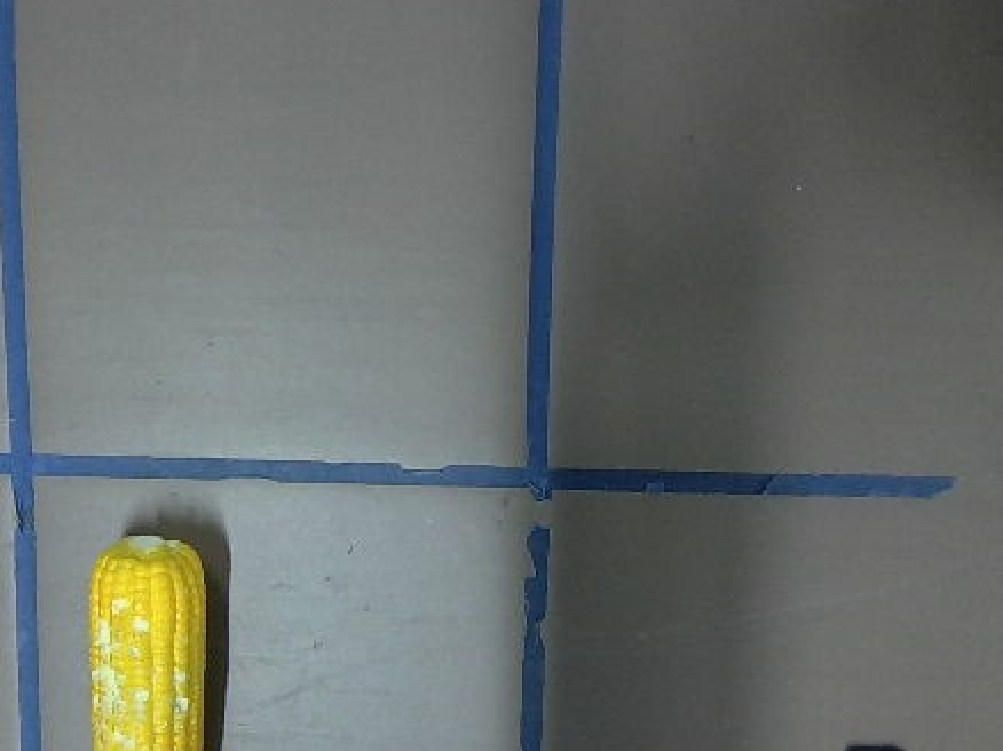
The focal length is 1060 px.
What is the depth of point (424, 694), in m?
0.500
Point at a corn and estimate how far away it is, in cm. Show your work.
Location: (149, 598)
Endpoints: (92, 676), (202, 676)
Apparent size = 202 - 92 = 110 px
Physical size ~ 4.6 cm
Depth = focal length * physical size / apparent size = 1060 * 4.6 / 110 = 44.3 cm
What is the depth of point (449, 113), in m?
0.464
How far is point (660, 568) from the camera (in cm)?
48.7
